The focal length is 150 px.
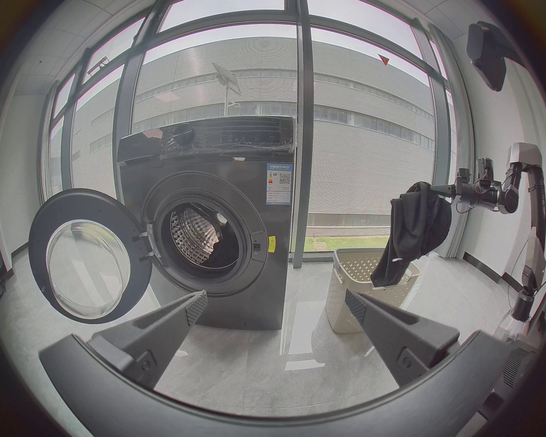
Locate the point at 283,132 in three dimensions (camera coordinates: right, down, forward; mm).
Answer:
(28, -219, 344)

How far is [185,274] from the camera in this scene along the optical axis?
0.490 metres

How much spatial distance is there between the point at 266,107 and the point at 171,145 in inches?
31.96

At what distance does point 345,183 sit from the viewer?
1.035 metres

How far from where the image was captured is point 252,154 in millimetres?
360

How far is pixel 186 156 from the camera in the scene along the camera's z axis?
0.353 m

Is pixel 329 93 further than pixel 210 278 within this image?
Yes

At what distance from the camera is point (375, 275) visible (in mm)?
448

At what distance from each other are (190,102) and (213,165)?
3.191ft

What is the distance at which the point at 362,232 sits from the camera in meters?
1.178

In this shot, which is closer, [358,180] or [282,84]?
[282,84]

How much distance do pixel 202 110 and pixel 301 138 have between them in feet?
2.437

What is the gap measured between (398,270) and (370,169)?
0.890 metres

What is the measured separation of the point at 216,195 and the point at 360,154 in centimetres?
108.0

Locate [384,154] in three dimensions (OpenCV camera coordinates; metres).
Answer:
(0.908, -0.519, 0.961)

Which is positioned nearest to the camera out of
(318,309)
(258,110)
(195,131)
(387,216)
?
(195,131)

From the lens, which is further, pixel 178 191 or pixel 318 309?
pixel 318 309

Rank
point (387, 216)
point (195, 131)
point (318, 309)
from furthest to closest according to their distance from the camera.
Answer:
point (387, 216) > point (318, 309) > point (195, 131)

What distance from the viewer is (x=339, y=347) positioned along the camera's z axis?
0.496m

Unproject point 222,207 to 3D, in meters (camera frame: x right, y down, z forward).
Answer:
(-0.145, -0.030, 0.414)

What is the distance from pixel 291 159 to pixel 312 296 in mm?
800

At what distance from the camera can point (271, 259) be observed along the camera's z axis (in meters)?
0.462

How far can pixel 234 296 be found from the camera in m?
0.512
